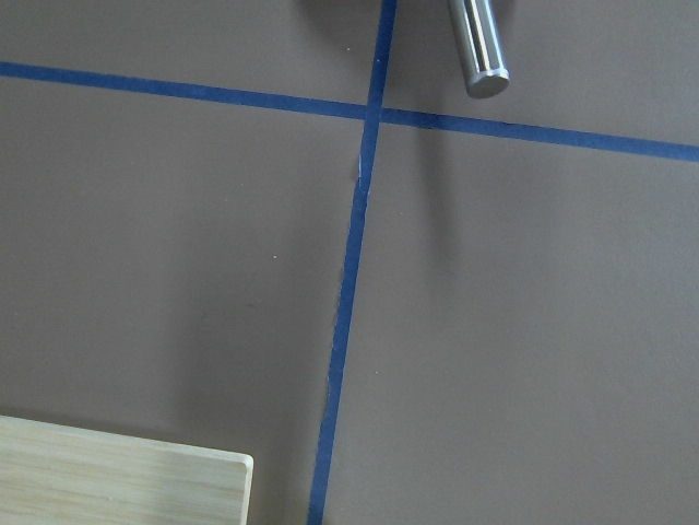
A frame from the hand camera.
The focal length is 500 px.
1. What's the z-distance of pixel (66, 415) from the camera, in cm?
Roughly 34.1 cm.
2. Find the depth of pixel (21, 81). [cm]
Pixel (21, 81) sits about 35.5 cm away.
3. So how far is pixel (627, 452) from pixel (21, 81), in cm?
That's roughly 48.0 cm.
